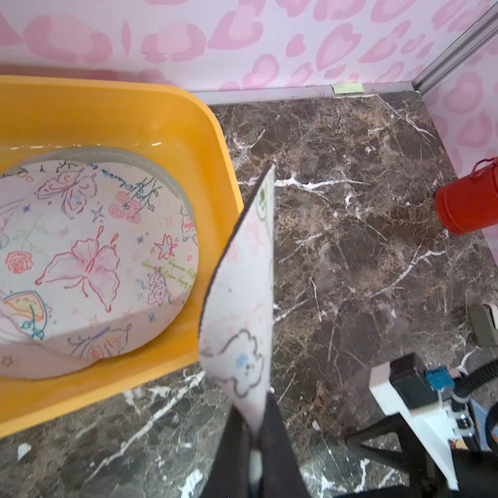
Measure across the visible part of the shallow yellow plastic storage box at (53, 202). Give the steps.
Actual size: about 25.2 cm
Endpoints: (53, 79), (53, 417)
Apparent size = 417 - 79 = 338 px
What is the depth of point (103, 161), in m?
0.304
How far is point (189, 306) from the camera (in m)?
0.304
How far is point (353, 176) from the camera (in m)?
0.450
